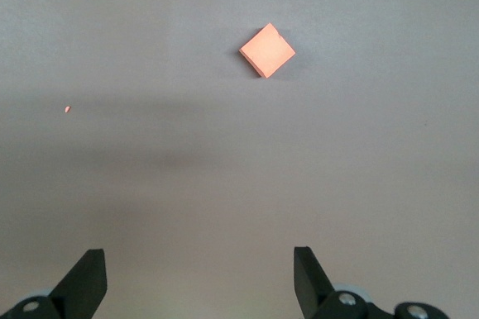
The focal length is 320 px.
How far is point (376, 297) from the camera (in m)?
0.663
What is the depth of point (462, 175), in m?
0.599
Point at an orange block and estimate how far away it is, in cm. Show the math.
Position in the image: (267, 51)
Opposite edges: (254, 36), (281, 66)
Apparent span = sqrt((281 - 254)^2 + (66 - 36)^2) = 40 px
Physical span ≈ 6.3 cm
Depth = focal length * physical span / apparent span = 320 * 6.3 / 40 = 50.4 cm
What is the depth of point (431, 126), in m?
0.579
